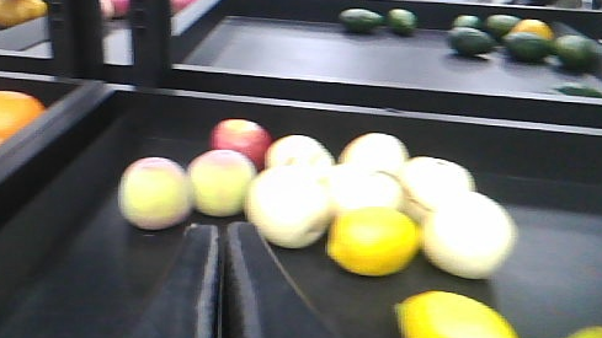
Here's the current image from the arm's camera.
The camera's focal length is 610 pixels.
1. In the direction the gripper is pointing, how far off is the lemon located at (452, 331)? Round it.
10 in
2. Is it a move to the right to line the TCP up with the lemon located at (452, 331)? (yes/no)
yes
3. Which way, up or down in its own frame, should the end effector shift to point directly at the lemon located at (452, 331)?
down
